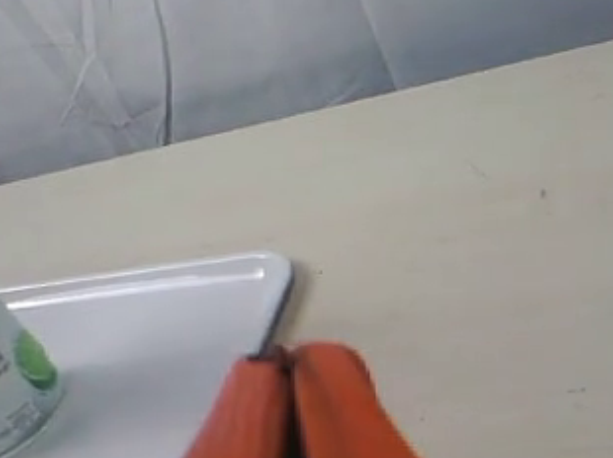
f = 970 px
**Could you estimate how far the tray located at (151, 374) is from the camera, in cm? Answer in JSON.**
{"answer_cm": 53.9}

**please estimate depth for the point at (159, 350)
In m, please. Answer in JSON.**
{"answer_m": 0.553}

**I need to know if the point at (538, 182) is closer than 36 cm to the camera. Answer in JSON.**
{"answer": false}

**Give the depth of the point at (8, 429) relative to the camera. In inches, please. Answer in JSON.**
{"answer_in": 20.2}

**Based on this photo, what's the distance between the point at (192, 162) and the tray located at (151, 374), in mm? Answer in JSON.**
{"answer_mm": 249}

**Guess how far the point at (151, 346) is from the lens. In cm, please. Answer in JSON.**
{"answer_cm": 56.0}

